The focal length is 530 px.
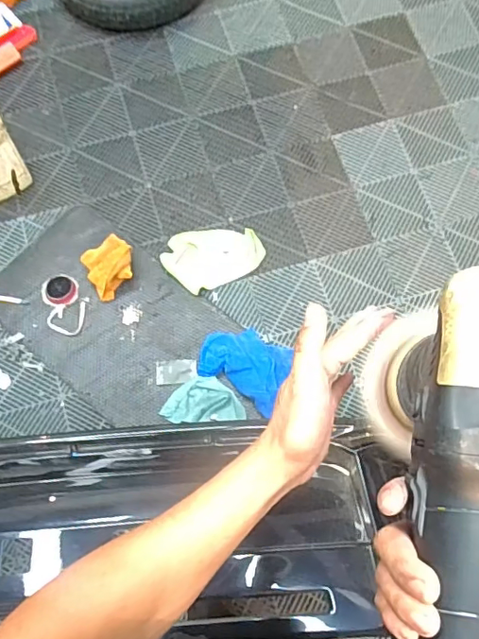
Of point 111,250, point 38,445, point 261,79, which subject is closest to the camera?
point 38,445

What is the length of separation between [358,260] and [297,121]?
50.4 cm

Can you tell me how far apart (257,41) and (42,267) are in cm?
101.3

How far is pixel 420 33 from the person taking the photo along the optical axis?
76.13 inches

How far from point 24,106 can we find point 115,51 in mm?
347

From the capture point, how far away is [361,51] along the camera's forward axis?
189.5 centimetres

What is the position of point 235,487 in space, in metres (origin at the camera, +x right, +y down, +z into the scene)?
(-0.003, 0.120, 0.364)

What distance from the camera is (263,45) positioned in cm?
189.5

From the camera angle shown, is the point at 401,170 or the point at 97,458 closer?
the point at 97,458

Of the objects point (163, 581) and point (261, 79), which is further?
point (261, 79)

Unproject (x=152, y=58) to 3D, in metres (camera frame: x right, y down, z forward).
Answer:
(-0.277, -0.795, 1.871)

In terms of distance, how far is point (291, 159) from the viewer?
1754 mm

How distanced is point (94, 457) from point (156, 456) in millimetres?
110

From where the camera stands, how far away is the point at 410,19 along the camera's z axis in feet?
6.411

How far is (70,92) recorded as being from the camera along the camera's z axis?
1.823 m

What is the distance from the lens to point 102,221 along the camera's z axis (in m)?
1.616

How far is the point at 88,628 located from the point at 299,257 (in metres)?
1.374

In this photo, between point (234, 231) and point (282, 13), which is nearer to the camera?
point (234, 231)

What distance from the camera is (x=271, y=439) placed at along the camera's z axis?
376 mm

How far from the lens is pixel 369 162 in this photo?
5.638ft

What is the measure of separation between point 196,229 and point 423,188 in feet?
2.235

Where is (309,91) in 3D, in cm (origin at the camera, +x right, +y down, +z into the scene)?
(21.5, -68.4, 183.8)

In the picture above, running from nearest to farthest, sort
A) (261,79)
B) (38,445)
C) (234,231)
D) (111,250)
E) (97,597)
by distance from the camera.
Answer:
(97,597) → (38,445) → (111,250) → (234,231) → (261,79)
